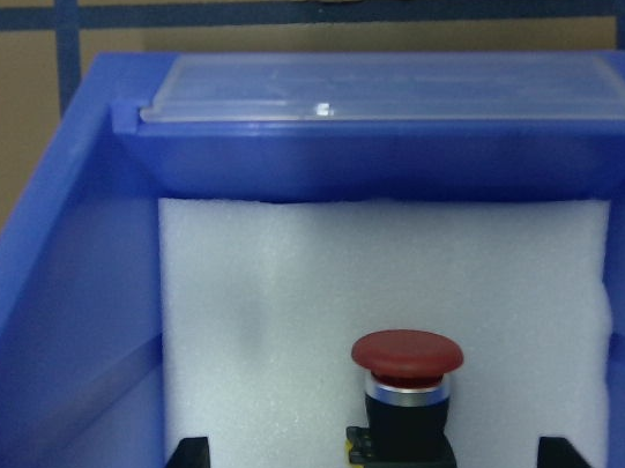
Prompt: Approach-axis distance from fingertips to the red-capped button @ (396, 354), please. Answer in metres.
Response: Close to 0.021 m.

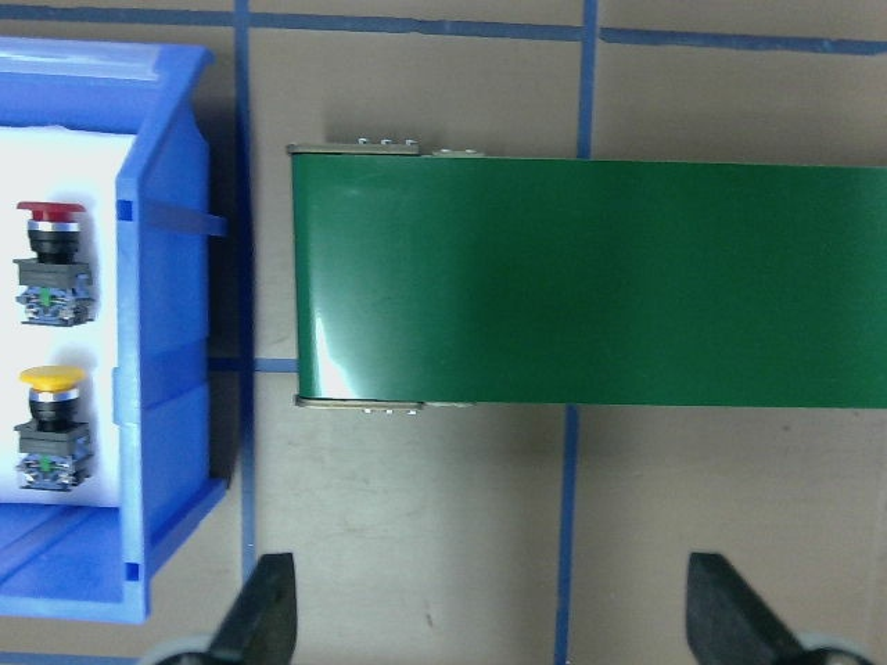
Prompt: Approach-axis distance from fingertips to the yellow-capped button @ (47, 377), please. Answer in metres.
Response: Close to 0.248 m.

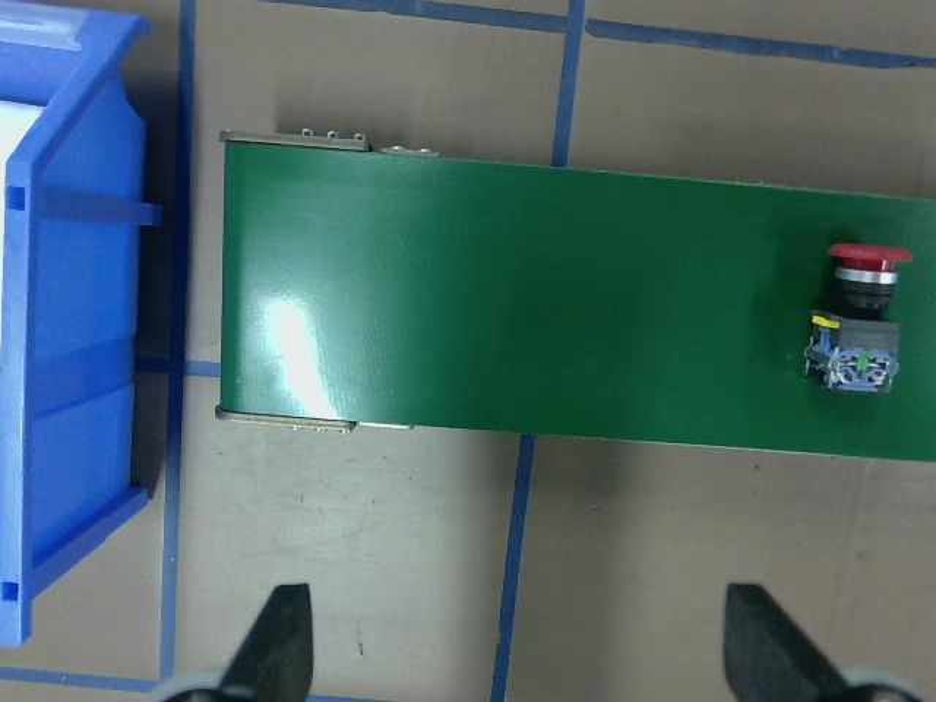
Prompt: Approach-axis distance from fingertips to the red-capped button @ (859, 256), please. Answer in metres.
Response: Close to 0.217 m.

